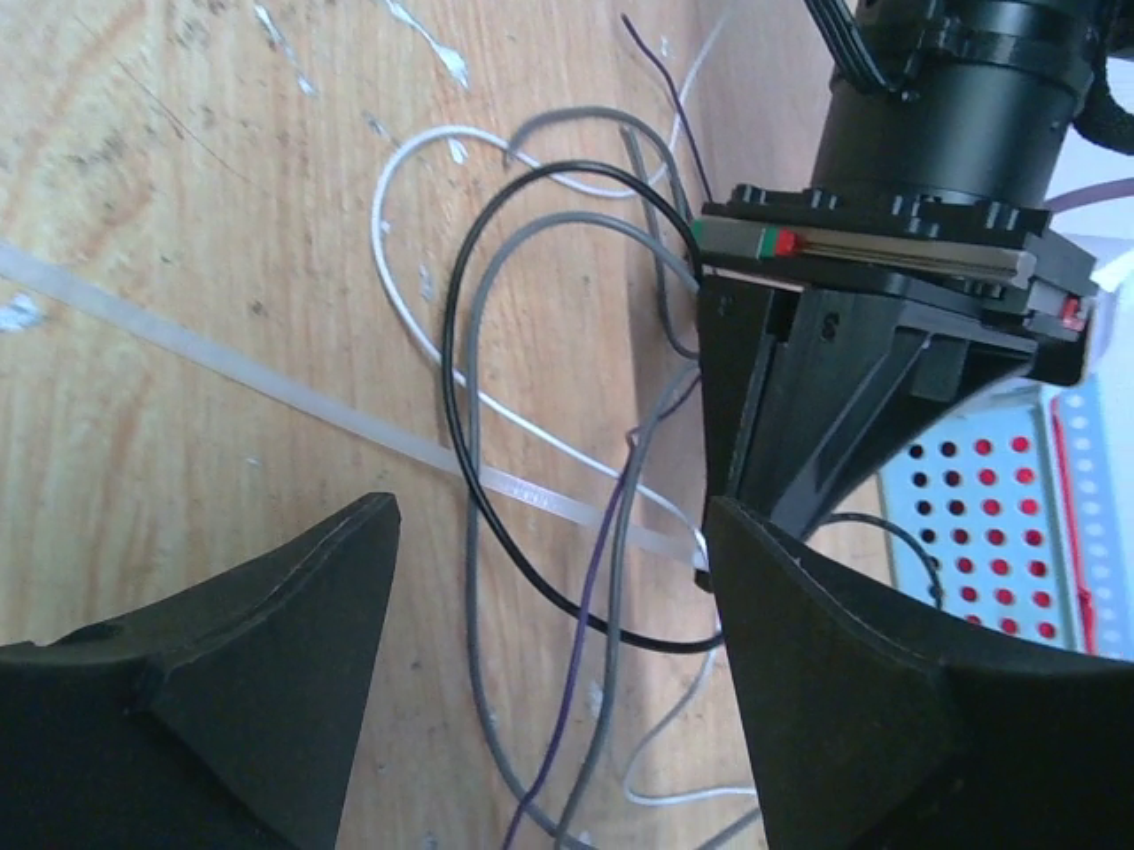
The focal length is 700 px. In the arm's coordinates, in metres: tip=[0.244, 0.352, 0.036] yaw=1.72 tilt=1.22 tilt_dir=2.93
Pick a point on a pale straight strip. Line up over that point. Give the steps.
Pale straight strip: pixel (38, 275)
Where the gripper would land: (458, 520)
Offset right in the picture: about -0.089 m
Offset up in the picture: about 0.036 m
Picture right, in the arm's axes = (cos(yaw), sin(yaw)) = (cos(1.72), sin(1.72)) = (-0.149, 0.989)
Picture up, in the arm's axes = (-sin(yaw), cos(yaw)) = (-0.989, -0.149)
Move = offset right * picture right + offset up * picture up = -0.089 * (-0.149, 0.989) + 0.036 * (-0.989, -0.149) = (-0.022, -0.093) m
New position = tip + move = (0.244, 0.352) + (-0.022, -0.093) = (0.222, 0.259) m
Distance to move = sqrt((-0.022)^2 + (-0.093)^2) = 0.096 m
Already lined up (within 0.02 m)? 0.096 >= 0.02, so no
